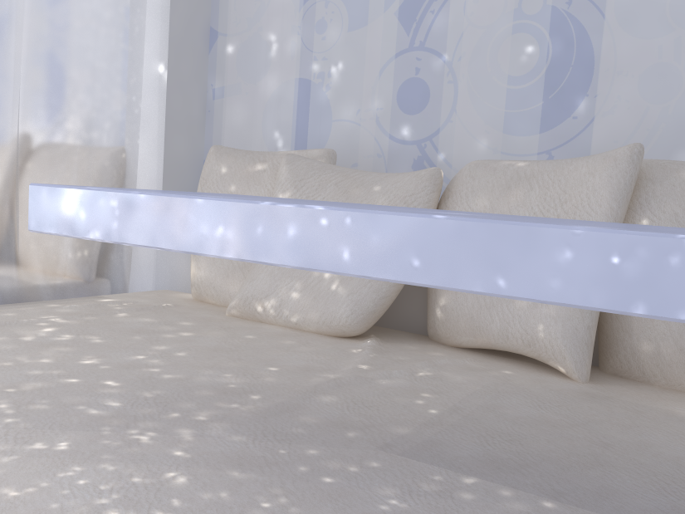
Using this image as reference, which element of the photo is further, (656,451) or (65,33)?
(65,33)

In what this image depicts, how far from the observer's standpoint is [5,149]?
2127 millimetres

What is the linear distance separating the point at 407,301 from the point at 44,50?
1313mm

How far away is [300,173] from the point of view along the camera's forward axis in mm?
2079

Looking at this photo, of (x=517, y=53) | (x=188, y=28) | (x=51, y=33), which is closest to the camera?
(x=517, y=53)

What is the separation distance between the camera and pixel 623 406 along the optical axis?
1.38 m

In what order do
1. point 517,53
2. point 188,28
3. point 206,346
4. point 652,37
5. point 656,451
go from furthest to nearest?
point 188,28 > point 517,53 > point 652,37 > point 206,346 > point 656,451

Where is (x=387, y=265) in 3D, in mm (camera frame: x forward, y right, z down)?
(694, 42, 8)

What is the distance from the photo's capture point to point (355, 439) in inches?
42.9

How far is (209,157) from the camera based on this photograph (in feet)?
7.86

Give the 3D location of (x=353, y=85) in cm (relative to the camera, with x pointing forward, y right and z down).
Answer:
(237, 3, -55)

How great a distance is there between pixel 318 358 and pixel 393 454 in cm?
59

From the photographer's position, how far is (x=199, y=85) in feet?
8.76

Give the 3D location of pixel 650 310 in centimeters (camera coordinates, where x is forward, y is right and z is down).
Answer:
(57, 24, 4)

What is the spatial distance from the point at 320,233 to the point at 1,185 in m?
1.71

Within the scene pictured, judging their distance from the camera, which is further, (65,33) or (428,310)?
(65,33)

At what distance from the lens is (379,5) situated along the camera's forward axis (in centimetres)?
231

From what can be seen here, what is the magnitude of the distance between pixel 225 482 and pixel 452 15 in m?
1.70

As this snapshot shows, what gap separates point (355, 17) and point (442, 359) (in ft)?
4.00

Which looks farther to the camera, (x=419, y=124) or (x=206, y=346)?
(x=419, y=124)

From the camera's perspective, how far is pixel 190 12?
2596mm

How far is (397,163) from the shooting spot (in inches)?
90.1

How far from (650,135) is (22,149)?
5.79 ft
